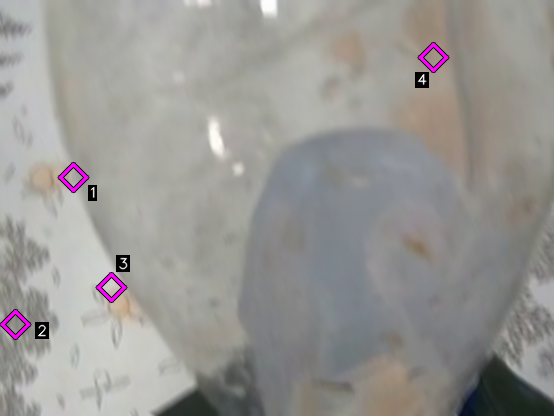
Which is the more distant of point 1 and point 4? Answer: point 1
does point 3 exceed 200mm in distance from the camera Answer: yes
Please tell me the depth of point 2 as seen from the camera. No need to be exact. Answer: 306mm
